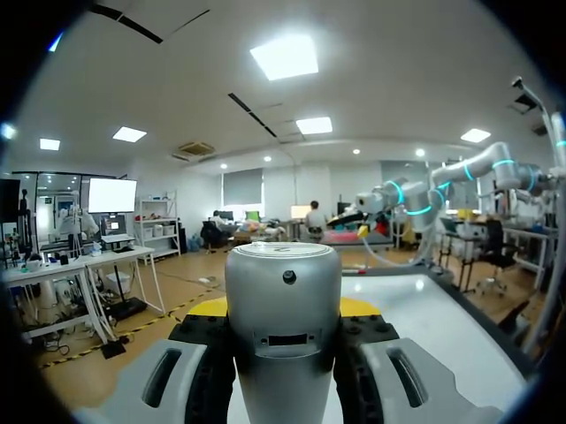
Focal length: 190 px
Calculate the distance from the spot at pixel (196, 189) to the probe at (283, 327). Measure in feet. Answer in JSON.

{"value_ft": 19.7}

Tell me the distance from the viewpoint to the spot at pixel (384, 142). Measure in feet. Answer in JSON.

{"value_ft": 11.7}

Who is nearer to the camera, the probe at (283, 327) or the spot at pixel (196, 189)? Answer in JSON.

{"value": "probe at (283, 327)"}

What depth would a depth sensor at the camera report for the spot at pixel (135, 154), in feet? Answer in JSON.

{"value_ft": 10.6}

What's the depth to the spot at pixel (415, 279), in feet? Answer in JSON.

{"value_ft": 2.0}

What's the depth to the spot at pixel (220, 330), in feet? Answer in JSON.

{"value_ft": 0.2}

